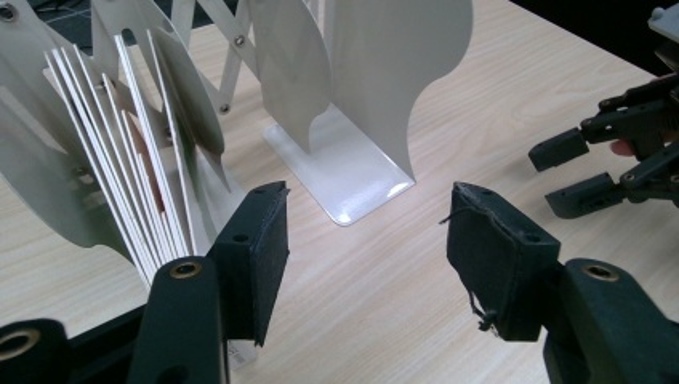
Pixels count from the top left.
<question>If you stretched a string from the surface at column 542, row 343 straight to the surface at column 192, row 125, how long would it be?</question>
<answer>270mm</answer>
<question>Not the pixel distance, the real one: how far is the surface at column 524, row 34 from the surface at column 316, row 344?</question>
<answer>494mm</answer>
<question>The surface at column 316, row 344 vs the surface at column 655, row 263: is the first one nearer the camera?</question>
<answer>yes</answer>
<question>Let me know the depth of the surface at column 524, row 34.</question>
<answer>484mm</answer>
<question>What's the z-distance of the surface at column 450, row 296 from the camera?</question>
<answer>253mm</answer>
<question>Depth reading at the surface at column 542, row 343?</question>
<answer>236mm</answer>
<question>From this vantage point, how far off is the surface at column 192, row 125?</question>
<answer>208mm</answer>
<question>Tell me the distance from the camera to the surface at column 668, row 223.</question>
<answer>303mm</answer>
